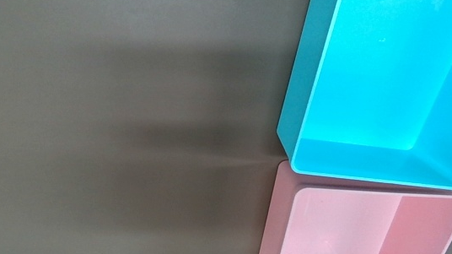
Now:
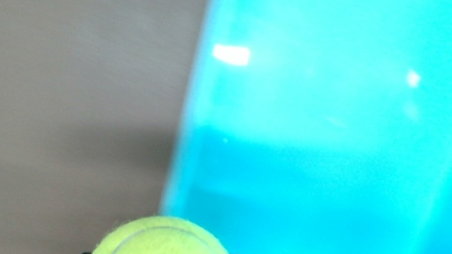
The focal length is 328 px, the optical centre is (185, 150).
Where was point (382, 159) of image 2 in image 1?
[410, 60]
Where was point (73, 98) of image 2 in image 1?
[223, 43]
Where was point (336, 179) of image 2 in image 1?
[381, 75]
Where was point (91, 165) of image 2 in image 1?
[235, 84]
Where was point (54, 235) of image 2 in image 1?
[213, 128]
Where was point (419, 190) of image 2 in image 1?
[432, 76]
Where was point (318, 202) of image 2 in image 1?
[369, 90]
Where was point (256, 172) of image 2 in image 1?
[333, 76]
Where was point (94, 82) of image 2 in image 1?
[236, 32]
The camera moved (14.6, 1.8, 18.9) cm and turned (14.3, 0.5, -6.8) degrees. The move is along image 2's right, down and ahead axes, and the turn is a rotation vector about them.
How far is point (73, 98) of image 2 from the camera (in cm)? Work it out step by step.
In image 1: (223, 43)
Lens distortion: small
Without the rotation = (223, 43) rotated by (-14.3, -0.5, 6.8) degrees = (226, 133)
Shift in x = 226 - 73 = 153 px
Pixels from centre = 226 - 185 = 41 px
Depth = (focal length × move right - pixels from centre × move ahead) / shift = (328 × 14.6 - 41 × 18.9) / 153 = (4788.8 - 774.9) / 153 = 4013.9 / 153 = 26.2 cm
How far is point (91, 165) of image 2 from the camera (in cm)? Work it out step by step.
In image 1: (235, 84)
Lens distortion: small
Without the rotation = (235, 84) rotated by (-14.3, -0.5, 6.8) degrees = (234, 173)
Shift in x = 234 - 91 = 143 px
Pixels from centre = 234 - 185 = 49 px
Depth = (focal length × move right - pixels from centre × move ahead) / shift = (328 × 14.6 - 49 × 18.9) / 143 = (4788.8 - 926.1) / 143 = 3862.7 / 143 = 27.0 cm
